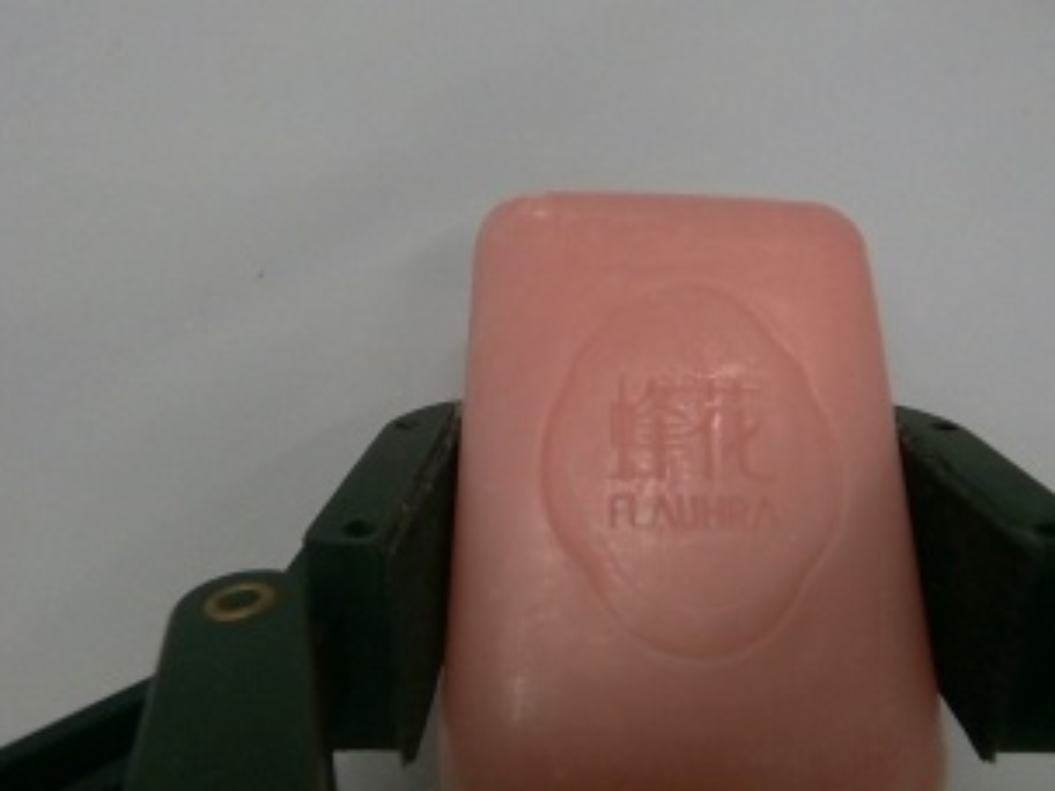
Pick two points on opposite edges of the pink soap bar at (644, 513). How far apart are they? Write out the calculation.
Real size ≈ 4.7 cm
Edges: (459, 513), (904, 513)
Size in pixels = 904 - 459 = 445 px
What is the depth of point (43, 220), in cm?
12.5
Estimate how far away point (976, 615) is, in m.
0.07
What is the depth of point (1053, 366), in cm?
12.2
